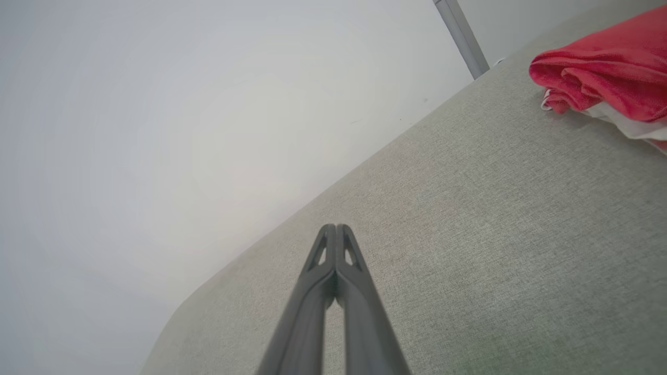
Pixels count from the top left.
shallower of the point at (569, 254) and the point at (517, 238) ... The point at (569, 254)
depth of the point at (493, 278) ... 176 millimetres
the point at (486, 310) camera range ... 167 millimetres
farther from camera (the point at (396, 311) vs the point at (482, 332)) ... The point at (396, 311)
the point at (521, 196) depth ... 200 millimetres
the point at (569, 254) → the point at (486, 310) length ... 62 millimetres
